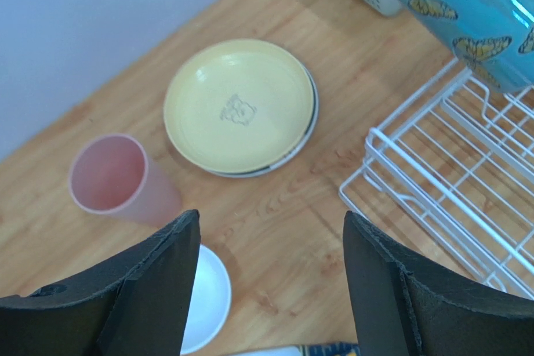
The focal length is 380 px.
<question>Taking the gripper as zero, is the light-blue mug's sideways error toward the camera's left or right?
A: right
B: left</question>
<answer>A</answer>
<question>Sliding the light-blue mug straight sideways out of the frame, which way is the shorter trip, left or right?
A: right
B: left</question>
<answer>A</answer>
